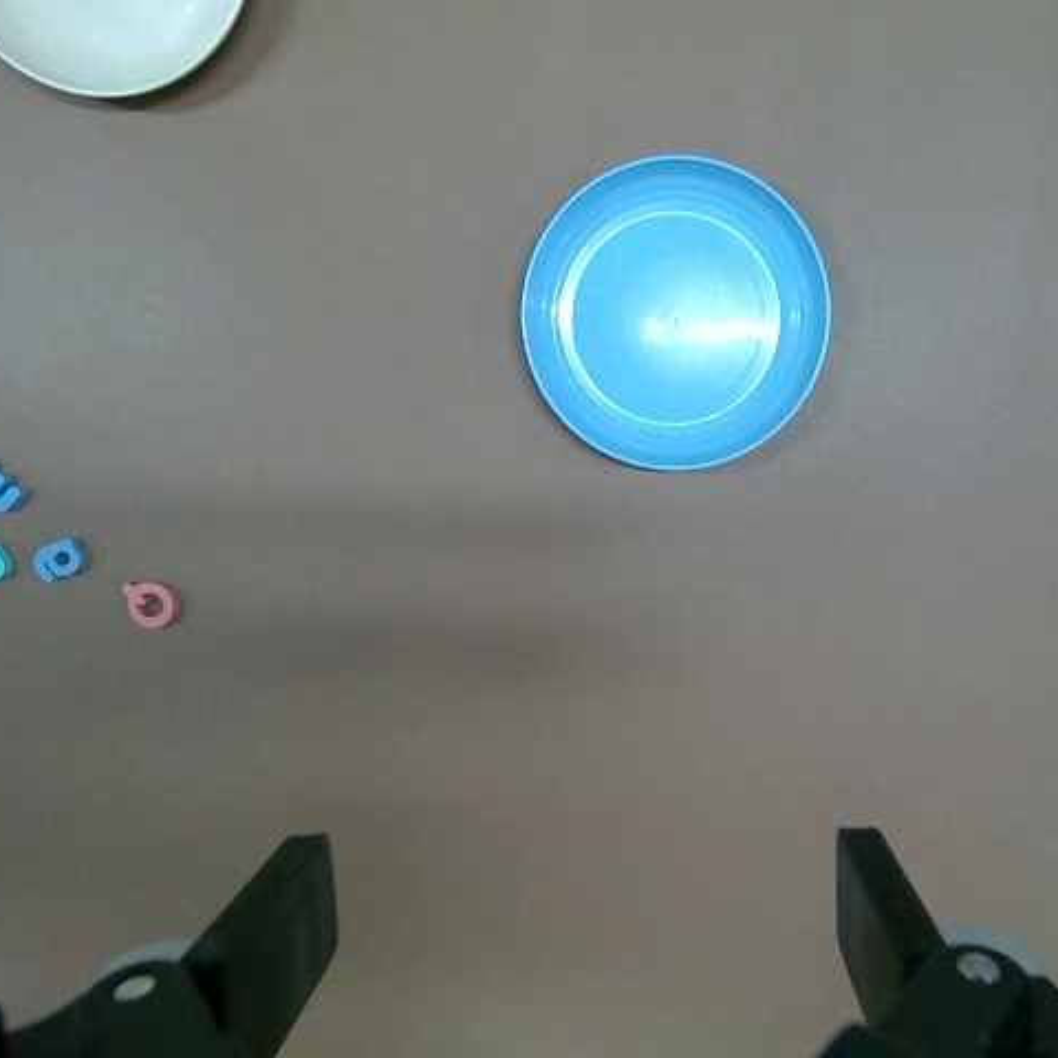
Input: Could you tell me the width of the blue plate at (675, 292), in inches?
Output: Around 7.7in, I'd say.
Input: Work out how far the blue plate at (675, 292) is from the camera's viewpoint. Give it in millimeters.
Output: It's roughly 559mm from the lens.
